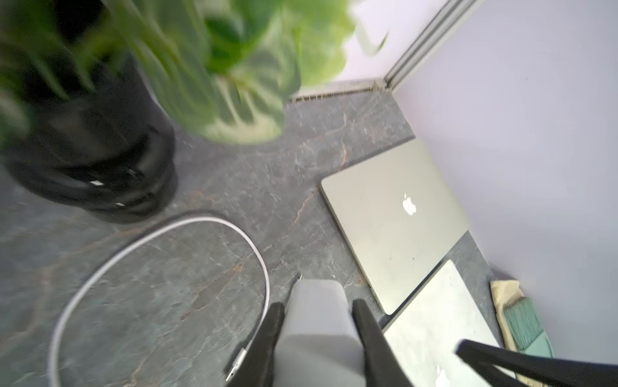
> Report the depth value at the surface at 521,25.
Around 14.5 in.
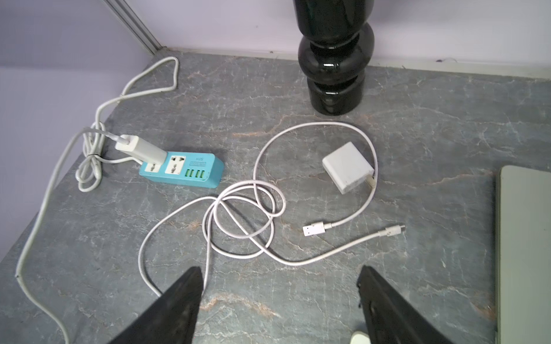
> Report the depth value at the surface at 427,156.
Around 10.4 in.
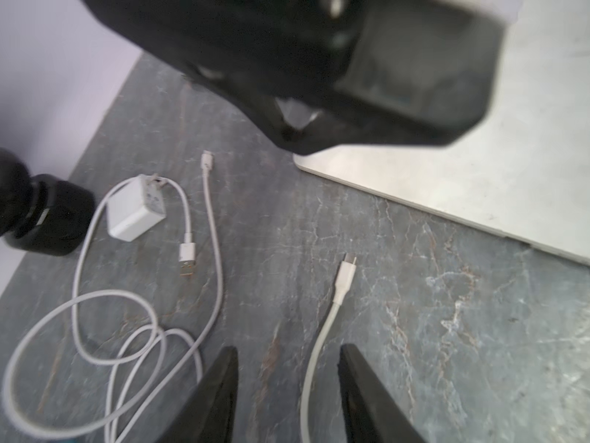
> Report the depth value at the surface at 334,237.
Around 7.8 in.
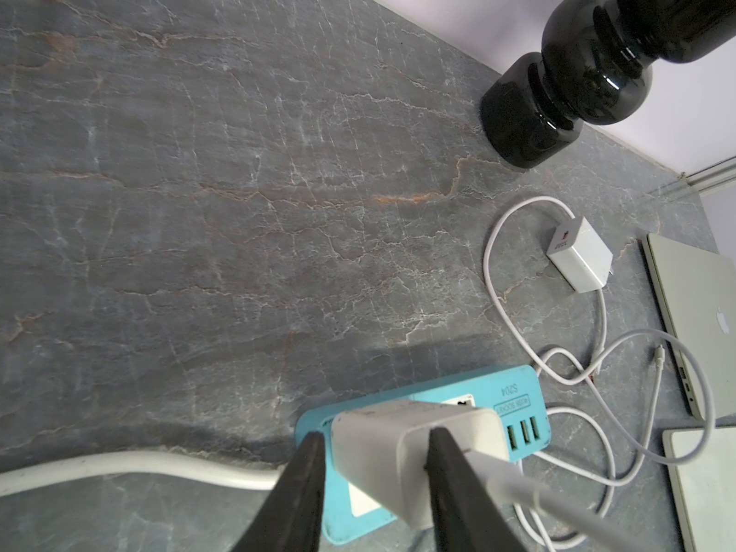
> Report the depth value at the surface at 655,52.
Around 8.6 in.
